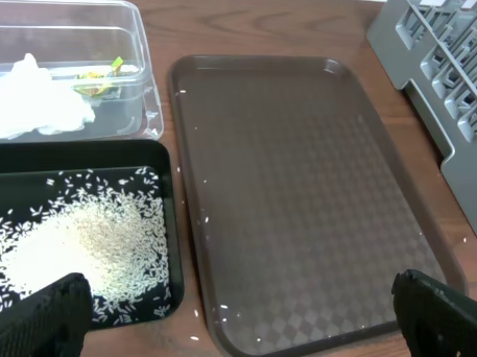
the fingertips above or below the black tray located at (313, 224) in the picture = below
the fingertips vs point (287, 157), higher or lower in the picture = lower
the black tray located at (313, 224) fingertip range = 0.314m
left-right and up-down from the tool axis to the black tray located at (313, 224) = right by 0.085m, down by 0.159m
